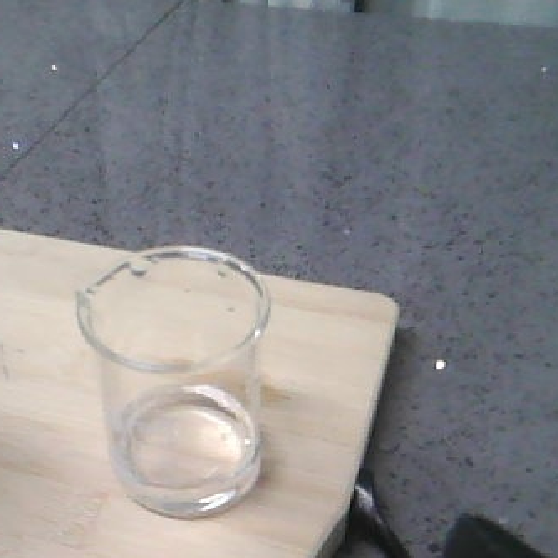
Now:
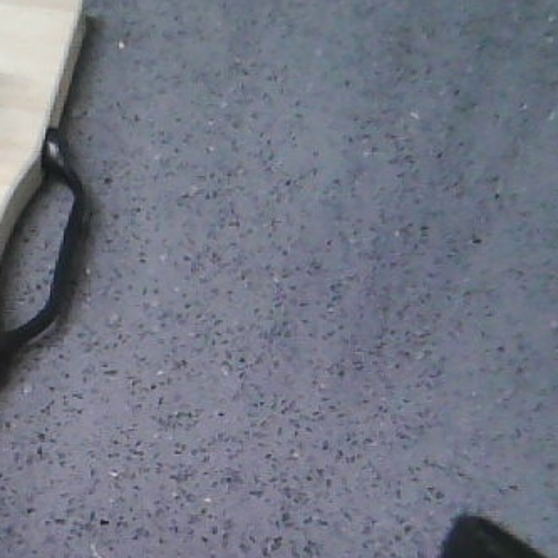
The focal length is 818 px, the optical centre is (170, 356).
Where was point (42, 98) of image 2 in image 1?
[351, 429]
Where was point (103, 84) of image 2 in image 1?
[418, 412]
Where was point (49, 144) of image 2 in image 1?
[361, 494]
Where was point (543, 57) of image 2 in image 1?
out of view
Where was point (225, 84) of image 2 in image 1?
out of view
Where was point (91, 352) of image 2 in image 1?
out of view
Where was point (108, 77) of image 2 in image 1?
[424, 404]
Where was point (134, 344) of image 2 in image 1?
out of view
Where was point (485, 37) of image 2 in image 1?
out of view
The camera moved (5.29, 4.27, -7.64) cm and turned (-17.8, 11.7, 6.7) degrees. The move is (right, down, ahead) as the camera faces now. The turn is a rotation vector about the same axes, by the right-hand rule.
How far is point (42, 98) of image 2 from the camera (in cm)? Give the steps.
Match in image 1: (351, 429)
Lens distortion: small
Without the rotation = (351, 429) rotated by (17.8, -11.7, -6.7) degrees = (175, 161)
Shift in x = 175 - 42 = 133 px
Pixels from centre = 175 - 170 = 5 px
Depth = (focal length · move right - pixels from centre · move ahead) / shift = (818 · 5.29 - 5 · (-7.64)) / 133 = (4327.22 - (-38.2)) / 133 = 4365.42 / 133 = 32.8 cm
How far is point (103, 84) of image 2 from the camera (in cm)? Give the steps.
Match in image 1: (418, 412)
Lens distortion: small
Without the rotation = (418, 412) rotated by (17.8, -11.7, -6.7) degrees = (238, 137)
Shift in x = 238 - 103 = 135 px
Pixels from centre = 238 - 170 = 68 px
Depth = (focal length · move right - pixels from centre · move ahead) / shift = (818 · 5.29 - 68 · (-7.64)) / 135 = (4327.22 - (-519.52)) / 135 = 4846.74 / 135 = 35.9 cm
